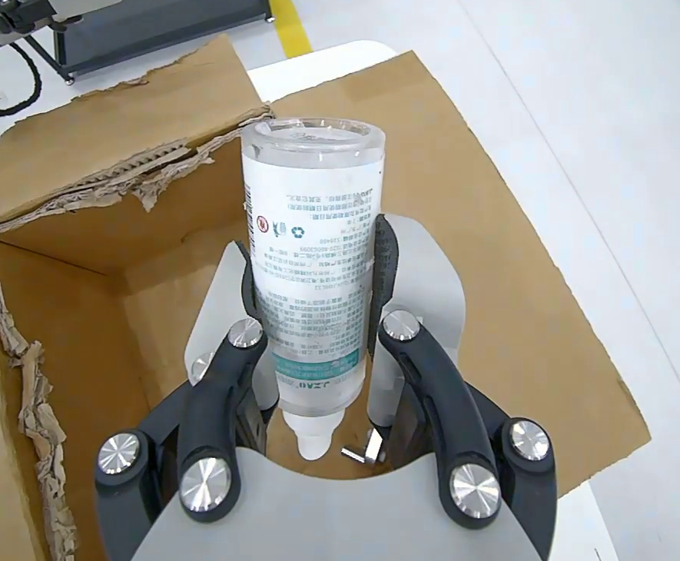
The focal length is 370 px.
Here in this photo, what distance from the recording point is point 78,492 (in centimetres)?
25.9

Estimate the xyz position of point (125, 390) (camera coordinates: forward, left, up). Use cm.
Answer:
(35.3, 19.6, -10.0)

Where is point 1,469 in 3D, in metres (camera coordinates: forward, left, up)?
(0.232, 0.206, -0.116)

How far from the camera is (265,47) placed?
1.261 meters

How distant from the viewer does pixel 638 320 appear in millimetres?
1030

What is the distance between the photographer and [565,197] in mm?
1098

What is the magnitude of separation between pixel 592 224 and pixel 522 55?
66.1 centimetres

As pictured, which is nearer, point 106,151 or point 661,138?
point 106,151

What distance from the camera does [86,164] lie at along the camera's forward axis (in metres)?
0.273

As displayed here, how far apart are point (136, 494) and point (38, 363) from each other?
0.255 meters

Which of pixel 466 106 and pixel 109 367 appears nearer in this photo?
pixel 109 367

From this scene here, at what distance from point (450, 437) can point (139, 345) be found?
39.1 cm

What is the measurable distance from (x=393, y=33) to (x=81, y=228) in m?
1.323

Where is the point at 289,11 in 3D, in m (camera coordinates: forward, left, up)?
(1.284, 0.208, 1.017)

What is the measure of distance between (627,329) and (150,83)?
50.10 inches

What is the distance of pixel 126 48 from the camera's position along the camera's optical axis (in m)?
1.241

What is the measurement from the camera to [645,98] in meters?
1.150

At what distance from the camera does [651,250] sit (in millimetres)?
1061

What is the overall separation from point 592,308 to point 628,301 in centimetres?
12.2

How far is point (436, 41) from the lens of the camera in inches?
47.94

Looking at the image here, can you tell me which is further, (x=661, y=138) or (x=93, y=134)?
(x=661, y=138)
